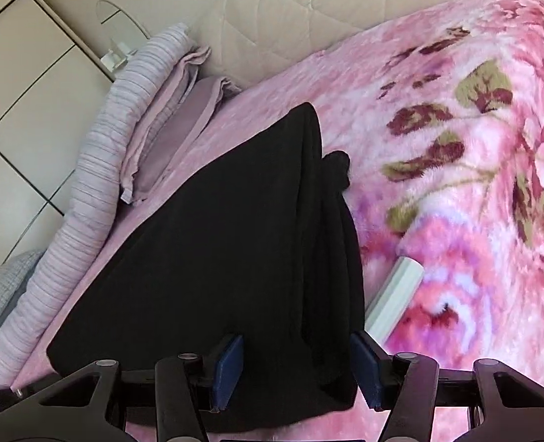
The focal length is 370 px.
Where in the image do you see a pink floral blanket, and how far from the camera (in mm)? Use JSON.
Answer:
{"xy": [492, 155], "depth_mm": 218}

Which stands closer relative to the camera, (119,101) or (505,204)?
(505,204)

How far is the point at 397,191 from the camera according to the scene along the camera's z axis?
23.7 centimetres

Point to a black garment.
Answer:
[234, 244]

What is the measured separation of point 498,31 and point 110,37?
214.1cm

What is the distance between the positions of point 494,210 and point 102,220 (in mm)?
909

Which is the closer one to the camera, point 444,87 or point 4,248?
point 444,87

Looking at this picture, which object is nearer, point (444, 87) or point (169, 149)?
point (444, 87)

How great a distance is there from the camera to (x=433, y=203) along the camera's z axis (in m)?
0.209

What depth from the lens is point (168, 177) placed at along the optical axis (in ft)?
2.995

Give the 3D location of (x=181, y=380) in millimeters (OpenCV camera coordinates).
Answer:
(-22, 38, 82)

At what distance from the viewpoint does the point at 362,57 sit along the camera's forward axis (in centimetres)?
50.6

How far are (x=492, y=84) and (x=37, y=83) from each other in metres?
2.506

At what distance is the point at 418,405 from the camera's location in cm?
6.7

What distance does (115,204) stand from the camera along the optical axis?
0.940 meters

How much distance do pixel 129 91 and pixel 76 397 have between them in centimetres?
97.7

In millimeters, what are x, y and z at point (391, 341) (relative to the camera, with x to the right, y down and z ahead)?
(68, 68, 195)

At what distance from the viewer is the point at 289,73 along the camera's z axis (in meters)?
0.788

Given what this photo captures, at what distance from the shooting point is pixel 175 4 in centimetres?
128.0
